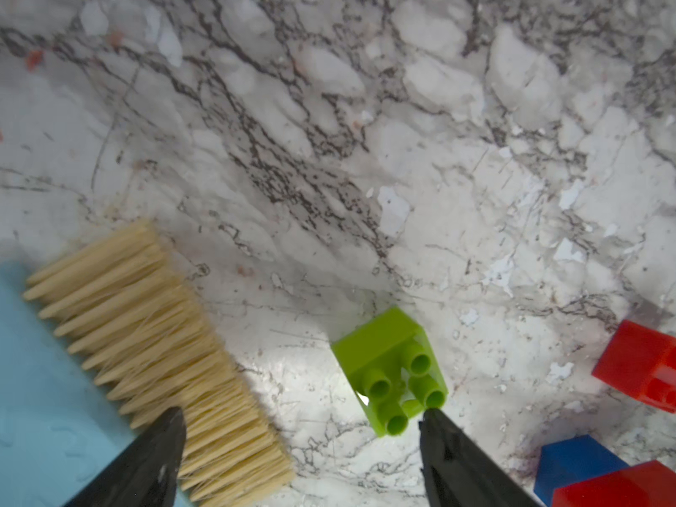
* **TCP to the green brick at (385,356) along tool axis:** 0.4 inches.
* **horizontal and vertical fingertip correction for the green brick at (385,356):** 1.2 inches to the right, 0.6 inches up.
